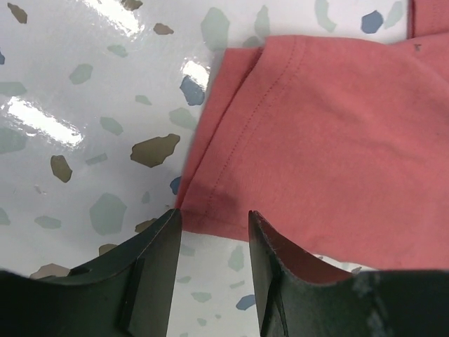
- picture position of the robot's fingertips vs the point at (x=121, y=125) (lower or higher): Lower.
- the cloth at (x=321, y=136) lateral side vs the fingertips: Right.
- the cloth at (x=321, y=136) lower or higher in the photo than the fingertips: Higher.
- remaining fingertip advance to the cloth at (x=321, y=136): 4.7 cm.
